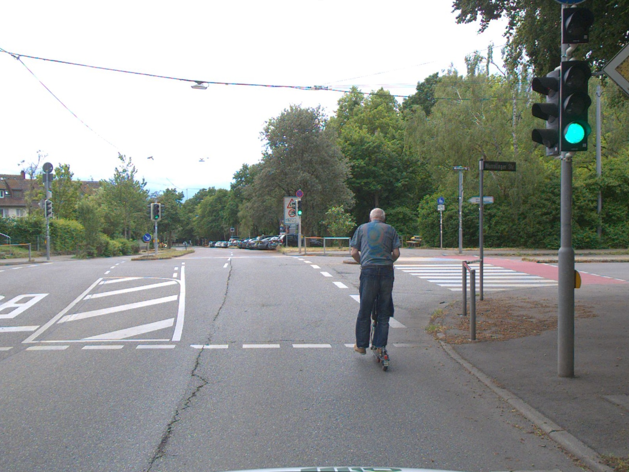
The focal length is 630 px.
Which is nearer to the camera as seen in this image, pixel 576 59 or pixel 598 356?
pixel 576 59

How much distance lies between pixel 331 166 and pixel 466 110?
35.1 ft

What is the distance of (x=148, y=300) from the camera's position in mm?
13706

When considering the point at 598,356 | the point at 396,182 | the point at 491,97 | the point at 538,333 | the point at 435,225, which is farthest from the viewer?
the point at 396,182

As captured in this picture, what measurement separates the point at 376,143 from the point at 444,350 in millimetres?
47797

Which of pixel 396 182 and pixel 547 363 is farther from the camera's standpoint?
pixel 396 182

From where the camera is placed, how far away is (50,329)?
9.98 metres

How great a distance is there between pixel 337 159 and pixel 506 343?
134ft

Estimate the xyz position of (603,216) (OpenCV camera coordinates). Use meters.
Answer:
(17.22, -1.09, 37.75)

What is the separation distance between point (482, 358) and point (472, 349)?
2.51ft

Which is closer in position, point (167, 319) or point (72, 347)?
point (72, 347)

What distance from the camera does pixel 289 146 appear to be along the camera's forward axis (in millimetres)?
46305

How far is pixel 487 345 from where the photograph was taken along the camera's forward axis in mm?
8559

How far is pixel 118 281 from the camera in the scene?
17964 millimetres

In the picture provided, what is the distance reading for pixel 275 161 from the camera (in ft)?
155

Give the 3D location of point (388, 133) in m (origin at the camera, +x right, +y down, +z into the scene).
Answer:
(7.59, -10.07, 65.23)

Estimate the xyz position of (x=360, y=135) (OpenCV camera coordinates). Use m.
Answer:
(4.06, -8.49, 55.91)

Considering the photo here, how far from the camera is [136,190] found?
192ft

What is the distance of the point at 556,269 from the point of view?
2202 centimetres

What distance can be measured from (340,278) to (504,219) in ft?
71.8

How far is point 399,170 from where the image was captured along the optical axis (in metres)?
56.4

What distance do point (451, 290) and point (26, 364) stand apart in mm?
11086

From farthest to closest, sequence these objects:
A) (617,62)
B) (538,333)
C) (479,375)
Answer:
1. (538,333)
2. (479,375)
3. (617,62)
